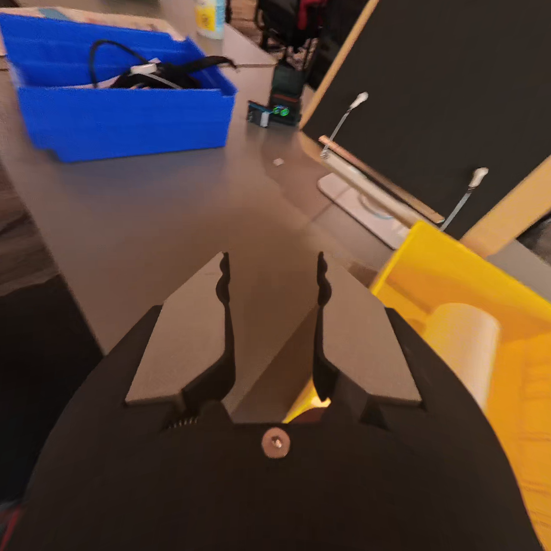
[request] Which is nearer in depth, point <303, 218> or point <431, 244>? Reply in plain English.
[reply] I'd say point <431, 244>.
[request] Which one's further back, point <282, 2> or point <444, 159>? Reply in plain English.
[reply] That's point <282, 2>.
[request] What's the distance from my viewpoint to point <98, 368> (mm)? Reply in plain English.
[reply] 68 millimetres.
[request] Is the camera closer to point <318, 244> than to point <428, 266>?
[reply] no
